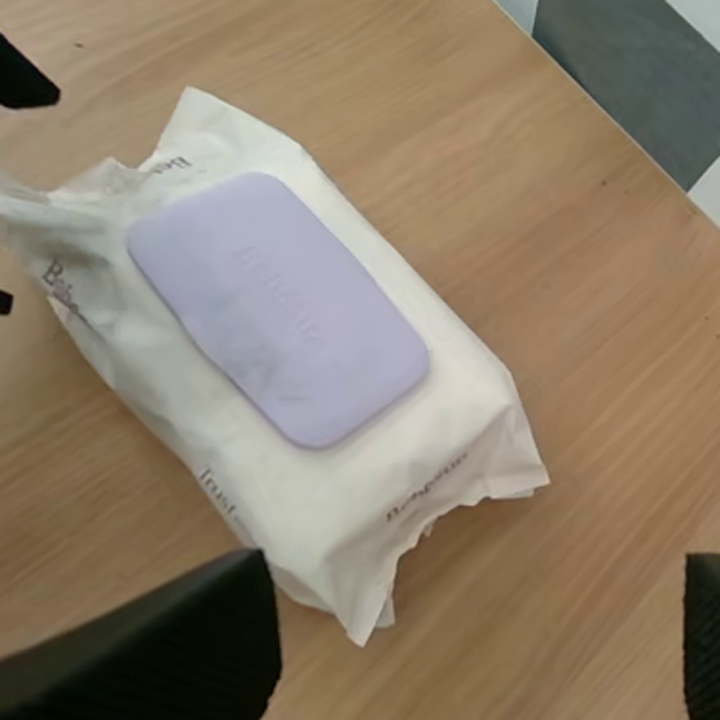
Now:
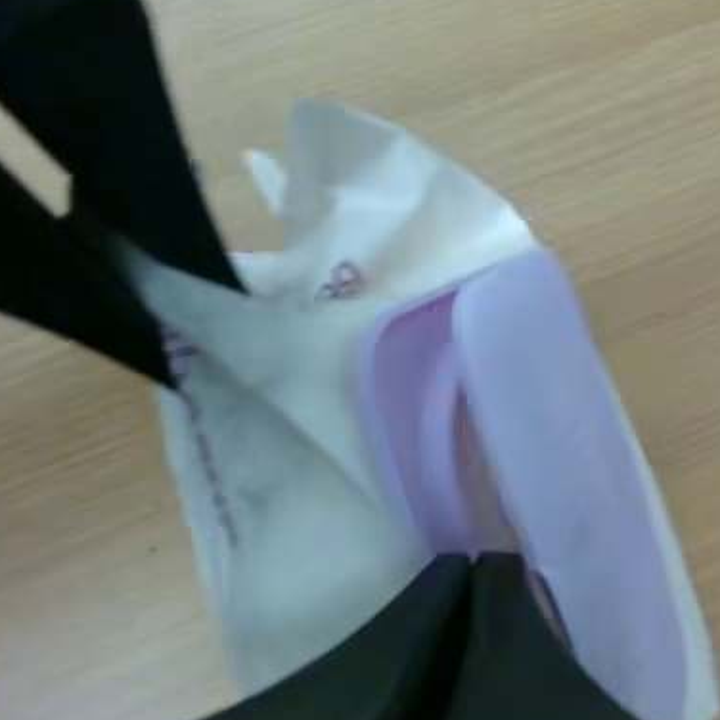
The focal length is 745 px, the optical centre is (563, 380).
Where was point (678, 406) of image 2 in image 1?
hidden
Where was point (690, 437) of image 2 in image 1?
hidden
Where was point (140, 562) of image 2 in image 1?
hidden
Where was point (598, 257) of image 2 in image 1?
hidden
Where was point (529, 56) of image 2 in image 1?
hidden
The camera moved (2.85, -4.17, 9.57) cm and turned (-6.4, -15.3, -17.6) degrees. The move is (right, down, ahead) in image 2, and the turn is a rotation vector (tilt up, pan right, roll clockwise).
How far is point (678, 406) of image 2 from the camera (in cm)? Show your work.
In image 1: hidden, so can't triangulate
Depth: about 27.6 cm
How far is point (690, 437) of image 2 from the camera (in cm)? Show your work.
In image 1: hidden, so can't triangulate
Depth: about 27.4 cm
